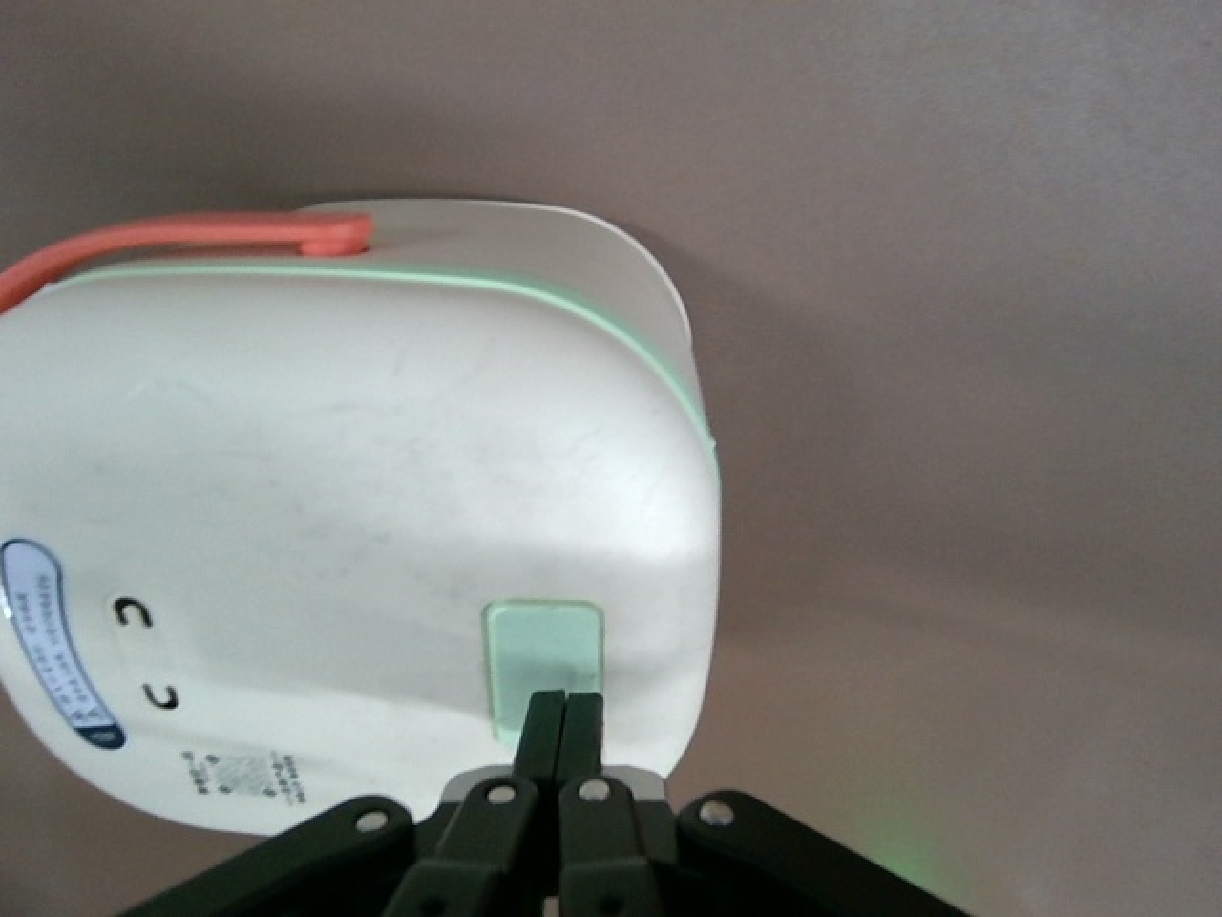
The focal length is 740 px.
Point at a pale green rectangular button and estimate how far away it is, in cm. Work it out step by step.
Position in the image: (545, 644)
Endpoints: (489, 674), (602, 674)
Span in pixels = 602 - 489 = 113 px
Real span ~ 2.6 cm
Distance from the camera = focal length * real span / span in pixels = 740 * 2.6 / 113 = 17.0 cm
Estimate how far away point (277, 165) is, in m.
0.298
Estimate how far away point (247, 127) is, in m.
0.292
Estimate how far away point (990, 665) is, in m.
0.390
